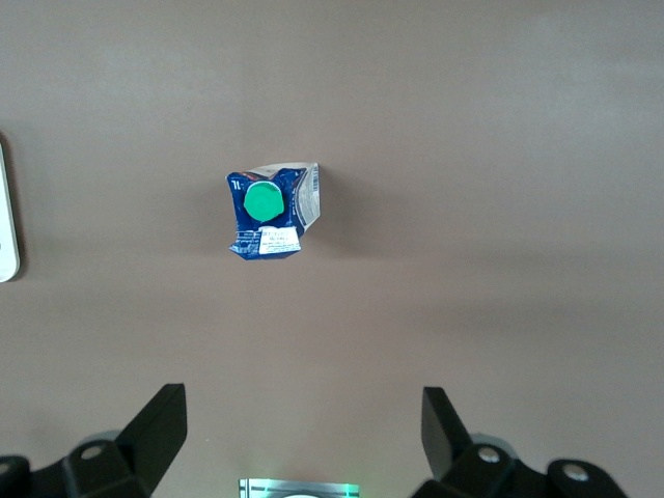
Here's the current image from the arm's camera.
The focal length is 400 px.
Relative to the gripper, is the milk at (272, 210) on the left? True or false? true
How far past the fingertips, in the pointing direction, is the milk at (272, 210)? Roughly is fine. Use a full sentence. Along where the gripper points, the separation between its tips and the milk at (272, 210) is 0.18 m.
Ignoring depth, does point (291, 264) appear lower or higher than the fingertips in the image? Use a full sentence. Point (291, 264) is higher in the image.
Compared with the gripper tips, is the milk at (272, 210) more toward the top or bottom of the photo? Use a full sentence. The milk at (272, 210) is closer to the top edge than the gripper tips.
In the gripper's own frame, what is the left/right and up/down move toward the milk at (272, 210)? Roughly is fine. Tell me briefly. Go 0.04 m to the left and 0.07 m up.
